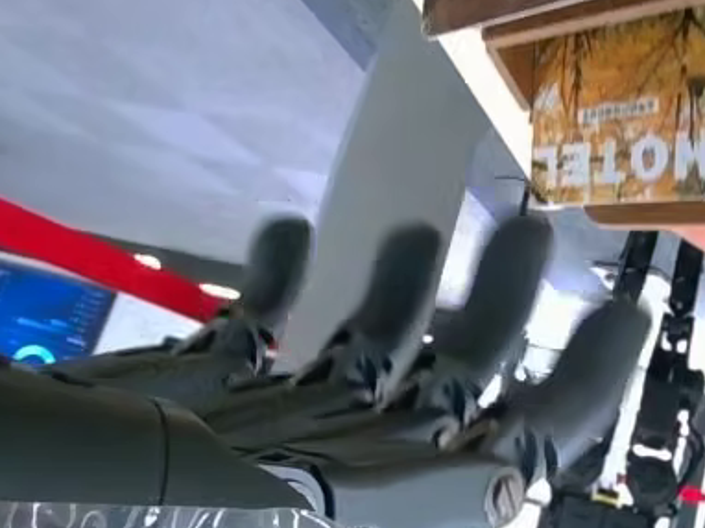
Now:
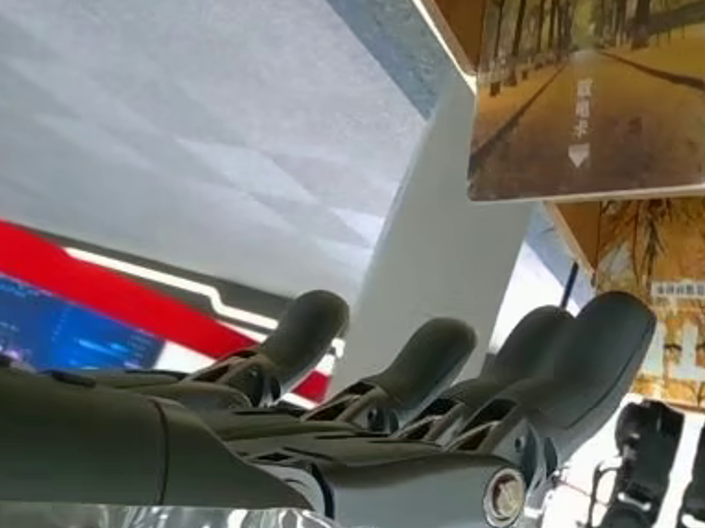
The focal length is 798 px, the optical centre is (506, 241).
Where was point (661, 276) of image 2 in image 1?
[585, 104]
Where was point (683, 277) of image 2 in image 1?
[603, 102]
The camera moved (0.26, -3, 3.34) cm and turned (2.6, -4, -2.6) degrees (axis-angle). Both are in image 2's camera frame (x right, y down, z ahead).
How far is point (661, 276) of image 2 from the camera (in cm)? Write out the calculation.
In image 1: (585, 104)
Lens distortion: small
With the camera's turn undone = (585, 104) rotated by (-2.6, 4, 2.6) degrees = (646, 145)
Parallax in y = 145 - 276 = -131 px
Pixels from centre = 145 - 241 = -96 px
Depth = (focal length · move down - pixels from centre · move ahead) / parallax = (798 · (-3) - (-96) · 3.34) / (-131) = (-2394 - (-320.64)) / (-131) = -2073.36 / (-131) = 15.8 cm
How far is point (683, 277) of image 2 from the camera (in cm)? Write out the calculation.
In image 1: (603, 102)
Lens distortion: small
With the camera's turn undone = (603, 102) rotated by (-2.6, 4, 2.6) degrees = (665, 144)
Parallax in y = 144 - 277 = -133 px
Pixels from centre = 144 - 241 = -97 px
Depth = (focal length · move down - pixels from centre · move ahead) / parallax = (798 · (-3) - (-97) · 3.34) / (-133) = (-2394 - (-323.98)) / (-133) = -2070.02 / (-133) = 15.6 cm
